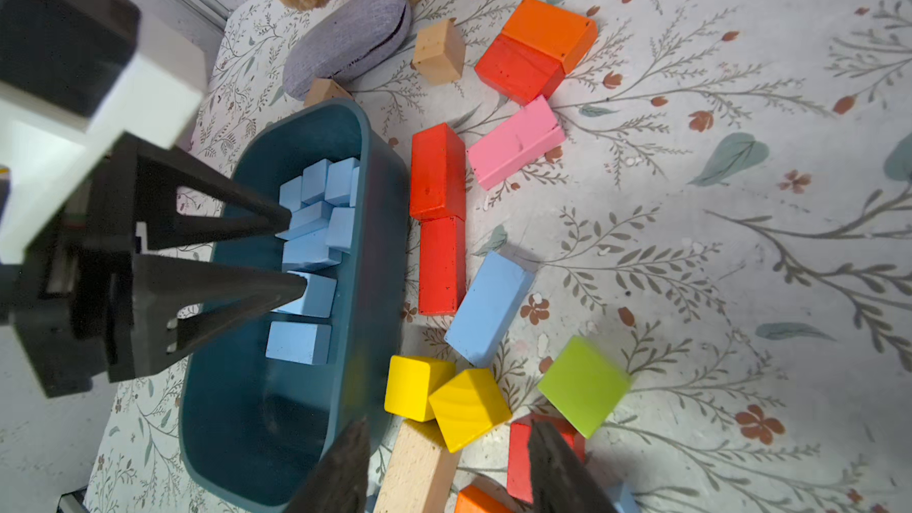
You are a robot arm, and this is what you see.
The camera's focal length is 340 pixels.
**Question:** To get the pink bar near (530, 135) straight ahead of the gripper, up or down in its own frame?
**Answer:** up

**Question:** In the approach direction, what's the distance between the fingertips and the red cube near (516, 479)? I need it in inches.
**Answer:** 1.4 in

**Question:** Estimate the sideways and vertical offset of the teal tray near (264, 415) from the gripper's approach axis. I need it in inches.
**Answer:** 6.1 in to the left / 6.1 in down

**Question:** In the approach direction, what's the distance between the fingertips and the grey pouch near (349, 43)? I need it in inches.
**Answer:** 11.5 in

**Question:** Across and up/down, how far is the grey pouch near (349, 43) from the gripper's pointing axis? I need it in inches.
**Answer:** 3.7 in to the left / 4.1 in up

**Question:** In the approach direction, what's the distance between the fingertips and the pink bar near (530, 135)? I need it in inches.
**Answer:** 6.4 in

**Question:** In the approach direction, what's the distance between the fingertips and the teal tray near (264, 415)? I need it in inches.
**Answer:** 5.2 in

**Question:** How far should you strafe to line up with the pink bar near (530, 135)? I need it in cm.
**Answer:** 4.9 cm to the right

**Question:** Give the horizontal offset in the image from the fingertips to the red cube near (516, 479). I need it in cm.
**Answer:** 3.0 cm to the right

